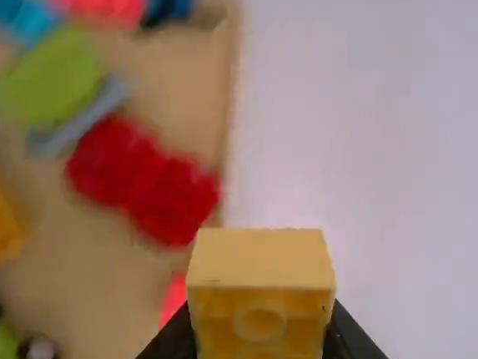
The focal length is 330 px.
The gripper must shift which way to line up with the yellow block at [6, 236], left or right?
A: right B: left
B

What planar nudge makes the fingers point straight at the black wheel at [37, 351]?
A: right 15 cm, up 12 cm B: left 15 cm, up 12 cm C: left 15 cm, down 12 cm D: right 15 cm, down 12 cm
C

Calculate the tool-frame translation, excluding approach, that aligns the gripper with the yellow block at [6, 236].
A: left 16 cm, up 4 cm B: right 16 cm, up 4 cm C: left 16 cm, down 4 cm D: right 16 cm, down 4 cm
C

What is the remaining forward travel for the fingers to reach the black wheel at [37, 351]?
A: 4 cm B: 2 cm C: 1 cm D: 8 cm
D

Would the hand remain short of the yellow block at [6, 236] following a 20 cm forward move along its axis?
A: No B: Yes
A

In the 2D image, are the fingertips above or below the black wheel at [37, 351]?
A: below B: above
B

